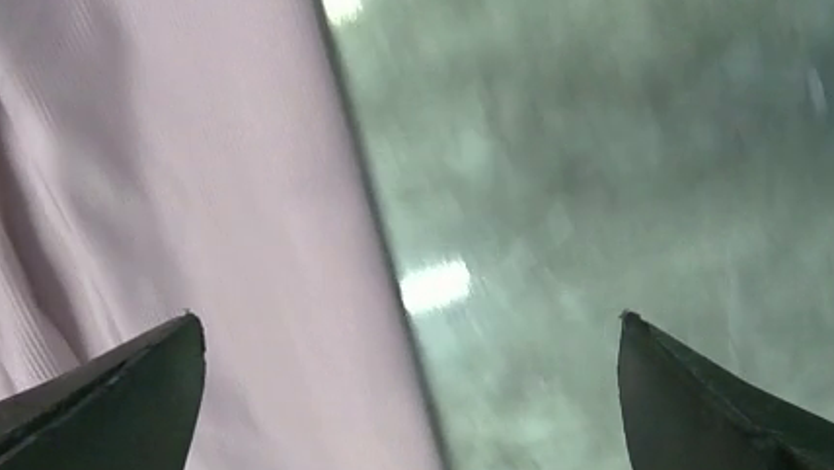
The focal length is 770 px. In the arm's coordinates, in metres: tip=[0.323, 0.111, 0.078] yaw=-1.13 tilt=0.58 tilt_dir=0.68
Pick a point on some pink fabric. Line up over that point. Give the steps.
Pink fabric: at (71, 127)
Where the gripper would land: (456, 232)
Error right in the image ≈ -0.111 m
Error up in the image ≈ 0.027 m
Image right, in the arm's axes = (cos(yaw), sin(yaw)) = (cos(-1.13), sin(-1.13)) = (0.427, -0.904)
Image up, in the arm's axes = (-sin(yaw), cos(yaw)) = (0.904, 0.427)
Move = error right × image right + error up × image up = -0.111 × (0.427, -0.904) + 0.027 × (0.904, 0.427) = (-0.023, 0.112) m
Target = tip + move = (0.323, 0.111) + (-0.023, 0.112) = (0.300, 0.223) m
Distance to move = √((-0.023)² + 0.112²) = 0.114 m
Lined up before the move (within 0.02 m)? 0.114 ≥ 0.02, so no
